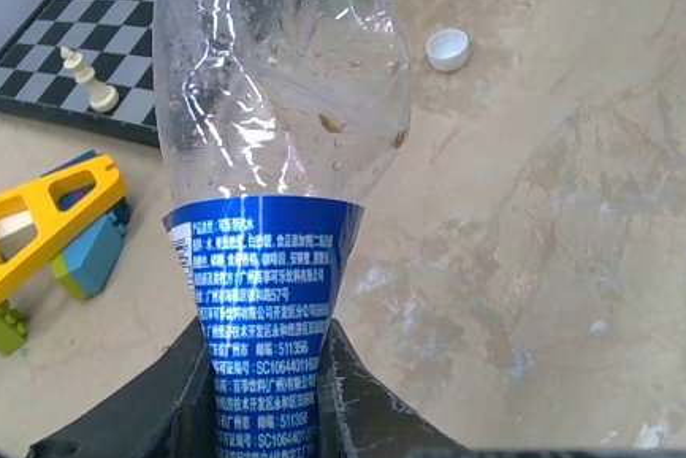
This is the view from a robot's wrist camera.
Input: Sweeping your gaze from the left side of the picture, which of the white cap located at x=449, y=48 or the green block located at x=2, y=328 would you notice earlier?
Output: the green block
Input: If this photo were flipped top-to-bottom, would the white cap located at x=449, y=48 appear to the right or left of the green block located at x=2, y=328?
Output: right
